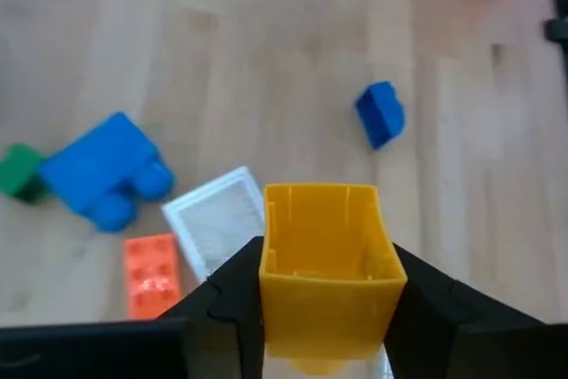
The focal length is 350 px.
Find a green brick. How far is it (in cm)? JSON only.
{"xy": [13, 179], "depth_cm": 20.8}
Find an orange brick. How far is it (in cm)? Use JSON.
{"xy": [150, 258], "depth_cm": 22.3}
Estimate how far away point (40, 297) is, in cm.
22.2
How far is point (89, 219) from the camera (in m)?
0.222
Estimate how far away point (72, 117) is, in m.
0.254
